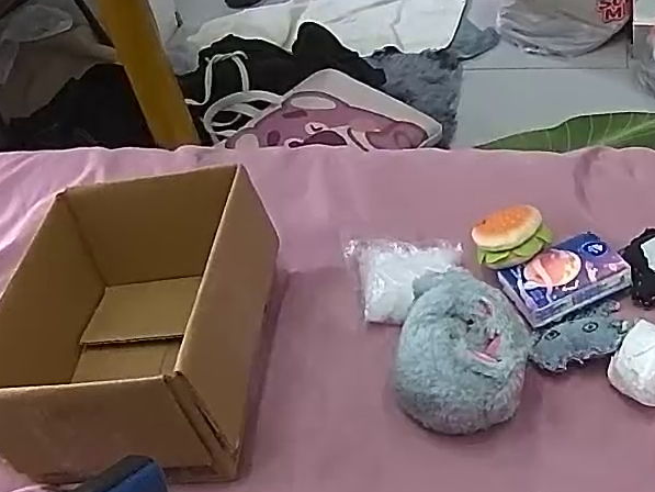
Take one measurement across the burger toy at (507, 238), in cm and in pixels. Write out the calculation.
Real size ~ 4.5 cm
Edges: (478, 253), (544, 221)
Size in pixels = sqrt((544 - 478)**2 + (253 - 221)**2) = 73 px
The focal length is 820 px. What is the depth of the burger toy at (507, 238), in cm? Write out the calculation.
Distance from the camera = focal length * real size / size in pixels = 820 * 4.5 / 73 = 50.5 cm
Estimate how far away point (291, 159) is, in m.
0.638
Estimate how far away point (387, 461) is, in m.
0.430
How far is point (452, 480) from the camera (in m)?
0.415
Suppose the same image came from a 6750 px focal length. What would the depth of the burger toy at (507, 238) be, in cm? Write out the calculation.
Distance from the camera = focal length * real size / size in pixels = 6750 * 4.5 / 73 = 416.1 cm
